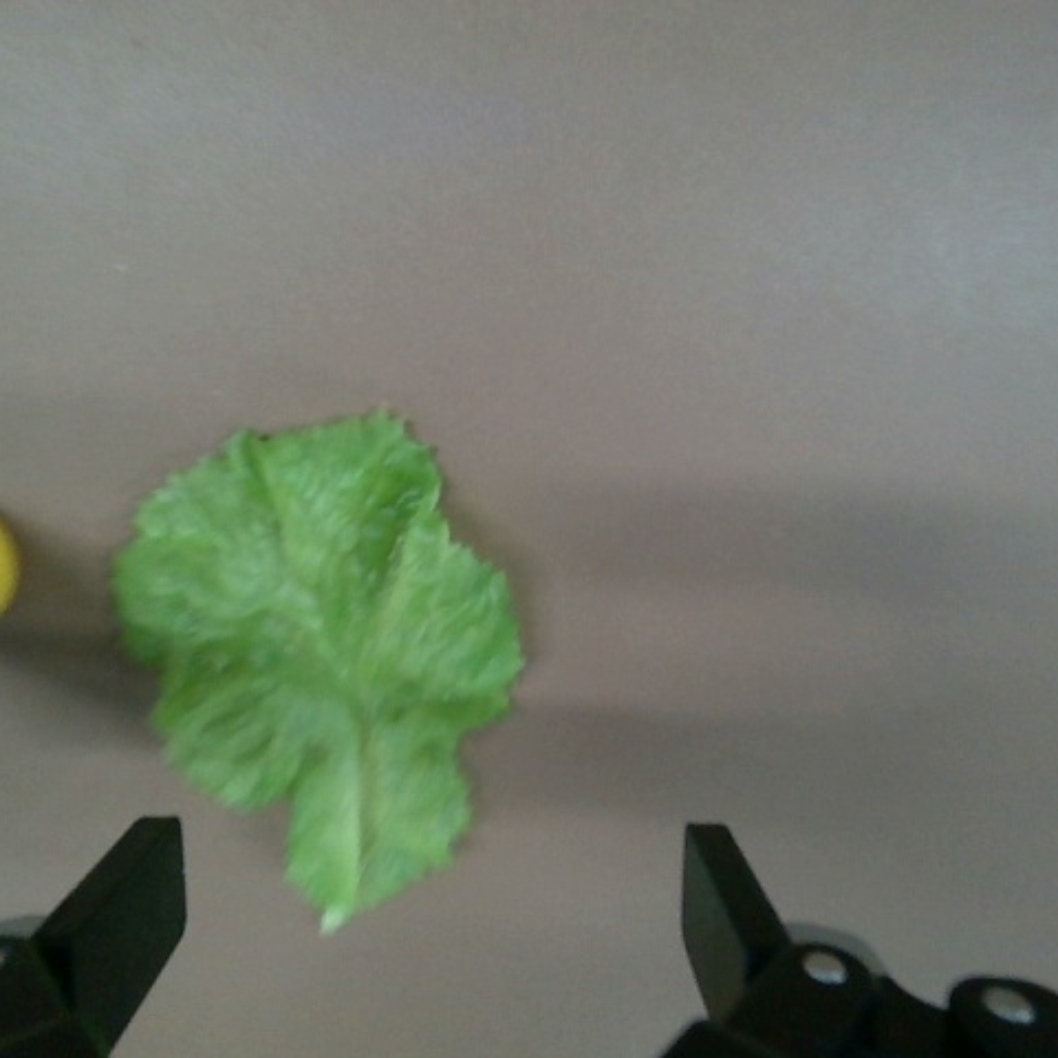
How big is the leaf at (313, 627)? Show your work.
Real size ≈ 14.6 cm
Edges: (211, 456), (451, 857)
Apparent size = √((451 - 211)² + (857 - 456)²) = 467 px
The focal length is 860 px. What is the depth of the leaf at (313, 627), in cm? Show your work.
Distance = focal length × real size / apparent size = 860 × 14.6 / 467 = 26.9 cm
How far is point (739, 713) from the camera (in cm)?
29.1
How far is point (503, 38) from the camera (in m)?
0.234
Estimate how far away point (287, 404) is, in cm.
25.9
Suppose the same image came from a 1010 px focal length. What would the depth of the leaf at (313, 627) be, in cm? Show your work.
Distance = focal length × real size / apparent size = 1010 × 14.6 / 467 = 31.6 cm
